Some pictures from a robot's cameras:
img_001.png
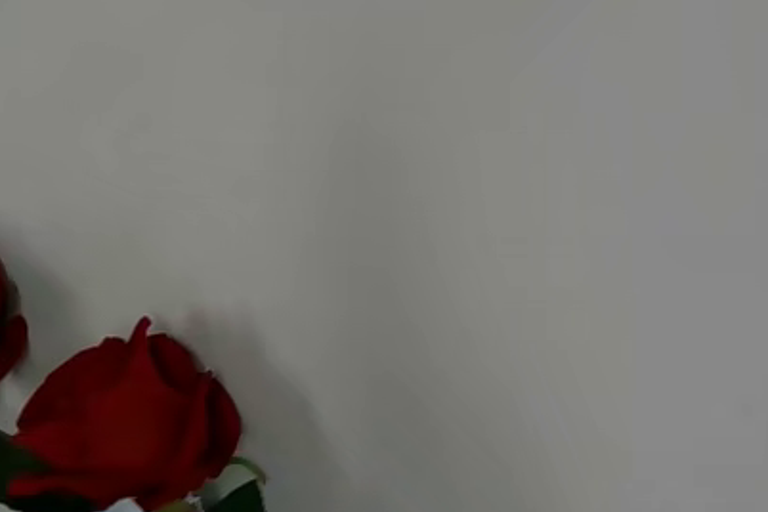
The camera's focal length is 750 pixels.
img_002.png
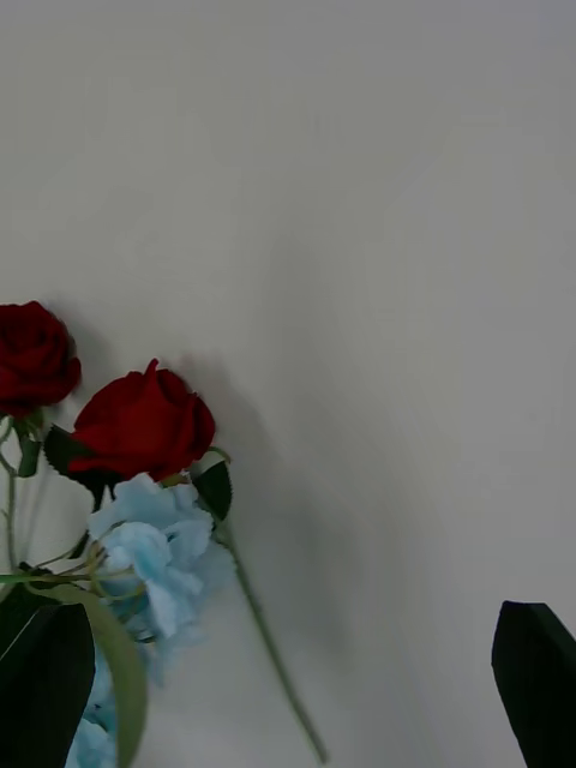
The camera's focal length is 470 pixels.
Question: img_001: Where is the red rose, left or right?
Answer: left

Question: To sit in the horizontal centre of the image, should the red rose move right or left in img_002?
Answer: right

